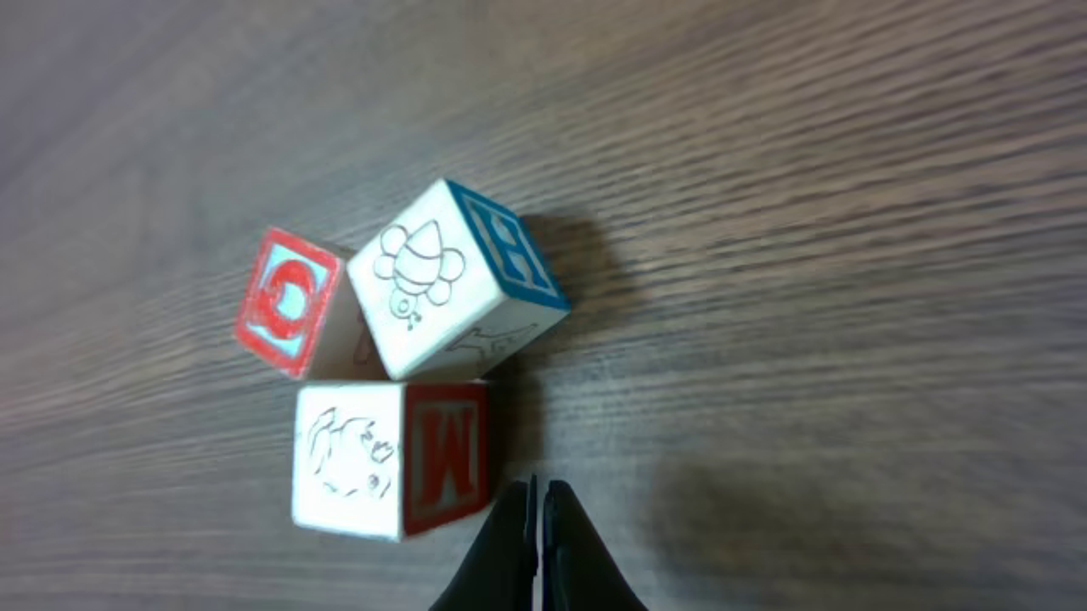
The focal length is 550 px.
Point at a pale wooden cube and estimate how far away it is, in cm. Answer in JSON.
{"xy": [459, 291], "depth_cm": 10.3}
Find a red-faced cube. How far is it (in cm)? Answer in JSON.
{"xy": [299, 325], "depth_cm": 12.4}
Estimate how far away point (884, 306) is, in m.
0.10
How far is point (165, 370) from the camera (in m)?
0.20
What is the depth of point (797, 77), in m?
0.11
